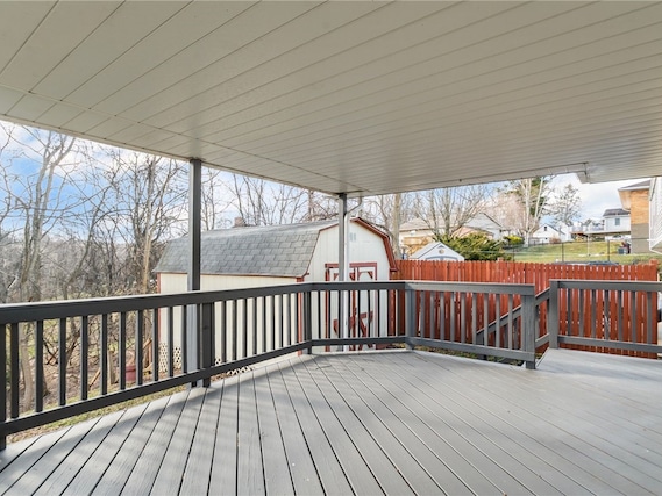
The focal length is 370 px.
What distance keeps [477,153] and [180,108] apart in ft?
8.61

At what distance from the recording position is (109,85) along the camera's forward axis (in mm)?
2098

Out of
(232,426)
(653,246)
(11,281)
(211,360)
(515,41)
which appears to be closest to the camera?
(515,41)

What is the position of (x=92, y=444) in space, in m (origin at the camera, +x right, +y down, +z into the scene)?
(-1.49, 1.23, 2.28)

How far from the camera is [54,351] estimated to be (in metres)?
6.51

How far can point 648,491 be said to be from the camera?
1.80m

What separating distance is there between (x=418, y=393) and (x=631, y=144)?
2.82 meters

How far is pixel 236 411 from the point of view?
2770mm

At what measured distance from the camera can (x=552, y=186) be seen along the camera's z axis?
18.4 m

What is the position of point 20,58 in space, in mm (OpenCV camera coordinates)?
(-1538, -939, 1809)

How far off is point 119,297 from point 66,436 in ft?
3.09

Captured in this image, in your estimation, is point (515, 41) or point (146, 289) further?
point (146, 289)

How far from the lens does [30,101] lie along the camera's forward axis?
7.56 ft

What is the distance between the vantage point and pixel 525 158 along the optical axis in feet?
11.9

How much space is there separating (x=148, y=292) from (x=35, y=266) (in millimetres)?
2300

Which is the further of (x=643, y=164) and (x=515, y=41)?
(x=643, y=164)

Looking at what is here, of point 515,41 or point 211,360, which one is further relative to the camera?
point 211,360

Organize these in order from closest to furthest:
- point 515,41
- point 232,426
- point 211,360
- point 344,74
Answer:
point 515,41, point 344,74, point 232,426, point 211,360

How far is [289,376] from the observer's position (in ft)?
11.8

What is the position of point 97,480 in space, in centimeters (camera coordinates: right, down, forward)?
(-122, 121, 190)

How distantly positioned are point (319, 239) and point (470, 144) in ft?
13.7

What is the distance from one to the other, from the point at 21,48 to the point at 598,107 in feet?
10.8

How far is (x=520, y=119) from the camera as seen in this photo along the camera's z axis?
2.62 metres
